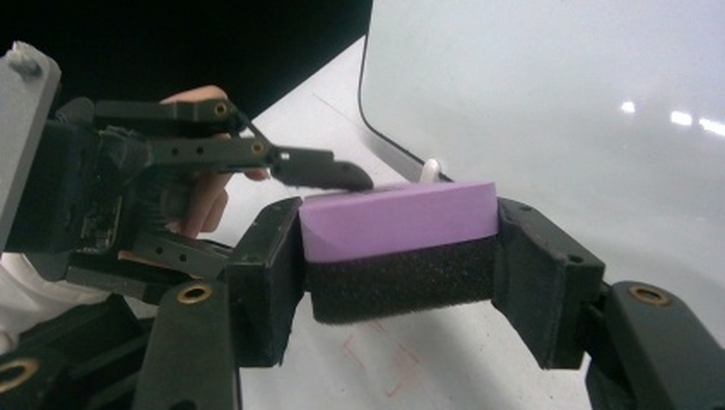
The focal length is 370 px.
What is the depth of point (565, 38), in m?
0.153
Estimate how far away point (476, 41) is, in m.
0.196
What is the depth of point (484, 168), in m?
0.199
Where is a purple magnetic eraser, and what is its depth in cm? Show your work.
Pixel: (399, 217)
Endpoints: (303, 231), (497, 207)
Size in the image = √((497 − 303)² + (231 − 207)²) = 195 px
True size ≈ 4.8 cm
Distance from the camera = focal length × true size / size in the image = 370 × 4.8 / 195 = 9.1 cm
